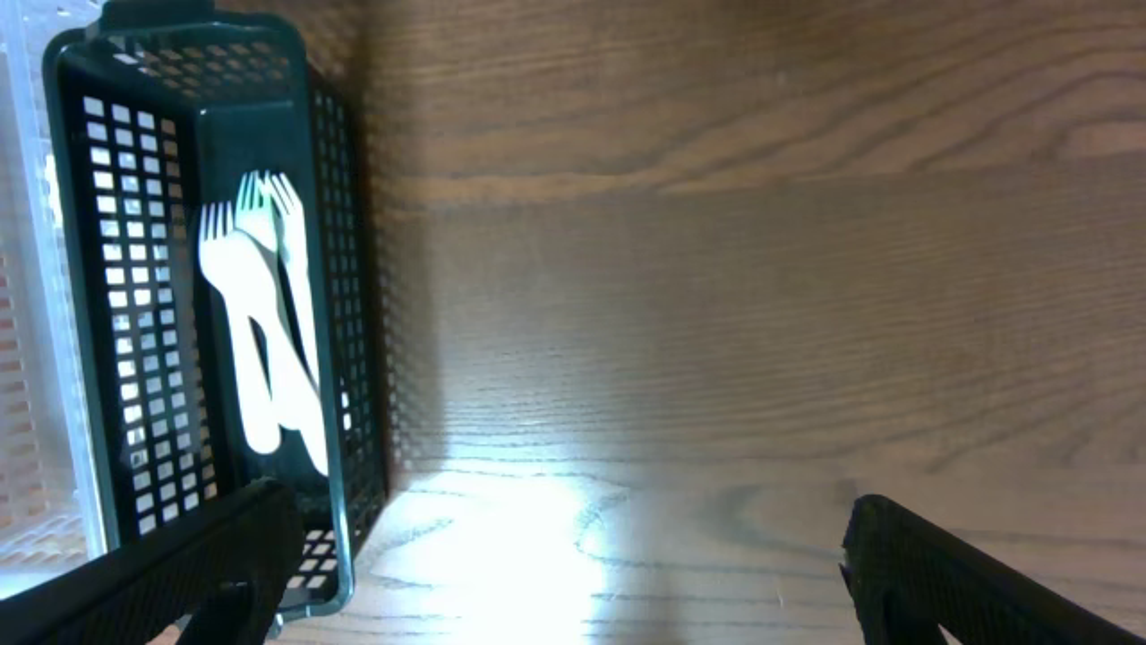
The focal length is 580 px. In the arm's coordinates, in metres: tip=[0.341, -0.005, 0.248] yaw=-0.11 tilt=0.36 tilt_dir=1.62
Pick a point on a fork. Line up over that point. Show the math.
Fork: pixel (260, 429)
Spot straight below the gripper: (596, 348)
Gap right in the image ≈ -0.209 m
Gap up in the image ≈ -0.053 m
Image right, in the arm's axes = (cos(yaw), sin(yaw)) = (cos(-0.11), sin(-0.11)) = (0.994, -0.110)
Image up, in the arm's axes = (-sin(yaw), cos(yaw)) = (0.110, 0.994)
Move = gap right × image right + gap up × image up = -0.209 × (0.994, -0.110) + (-0.053) × (0.110, 0.994) = (-0.214, -0.030) m
Goal = tip + move = (0.341, -0.005) + (-0.214, -0.030) = (0.127, -0.035) m
Distance to move = √((-0.214)² + (-0.030)²) = 0.216 m
Lined up before moving (within 0.02 m)? 0.216 ≥ 0.02, so no
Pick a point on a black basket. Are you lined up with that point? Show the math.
Black basket: pixel (192, 101)
Spot straight below the gripper: (596, 348)
Gap right in the image ≈ -0.236 m
Gap up in the image ≈ 0.144 m
Image right, in the arm's axes = (cos(yaw), sin(yaw)) = (cos(-0.11), sin(-0.11)) = (0.994, -0.110)
Image up, in the arm's axes = (-sin(yaw), cos(yaw)) = (0.110, 0.994)
Move = gap right × image right + gap up × image up = -0.236 × (0.994, -0.110) + 0.144 × (0.110, 0.994) = (-0.219, 0.169) m
Goal = tip + move = (0.341, -0.005) + (-0.219, 0.169) = (0.122, 0.164) m
Distance to move = √((-0.219)² + 0.169²) = 0.277 m
Lined up (within 0.02 m)? 0.277 ≥ 0.02, so no
